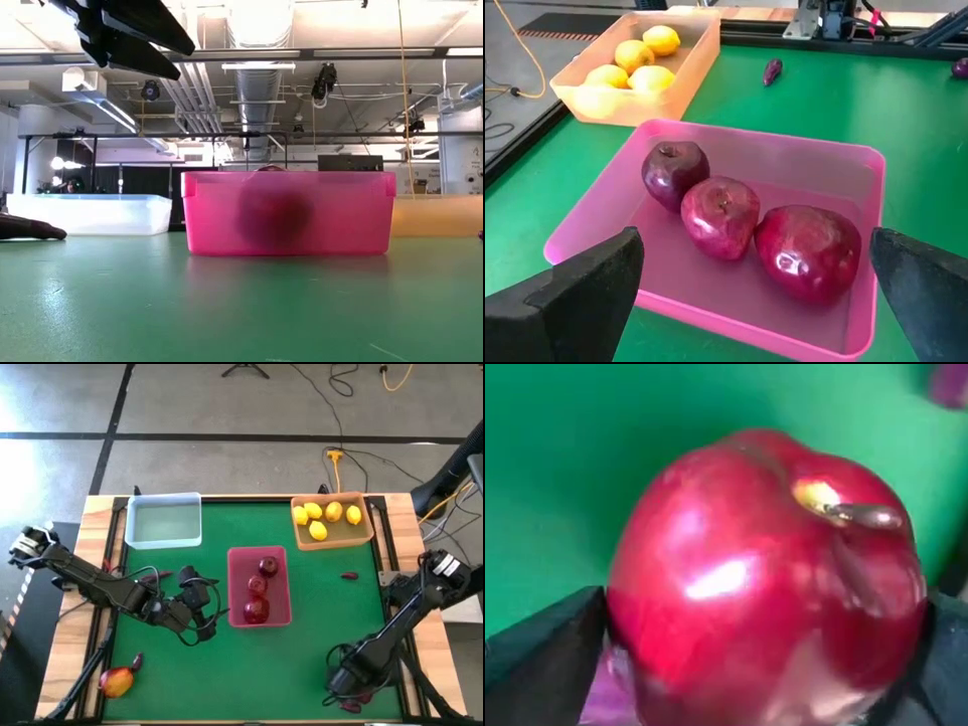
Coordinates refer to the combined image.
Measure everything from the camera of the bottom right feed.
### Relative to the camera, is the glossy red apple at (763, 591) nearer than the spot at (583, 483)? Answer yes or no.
Yes.

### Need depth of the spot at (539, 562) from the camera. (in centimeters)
Roughly 13.6 centimeters.

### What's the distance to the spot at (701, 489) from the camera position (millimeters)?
The depth is 84 millimeters.

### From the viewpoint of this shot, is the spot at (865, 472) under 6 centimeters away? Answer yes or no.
No.

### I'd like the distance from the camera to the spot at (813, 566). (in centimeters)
Its depth is about 7.6 centimeters.

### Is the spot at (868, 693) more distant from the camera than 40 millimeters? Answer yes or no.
Yes.

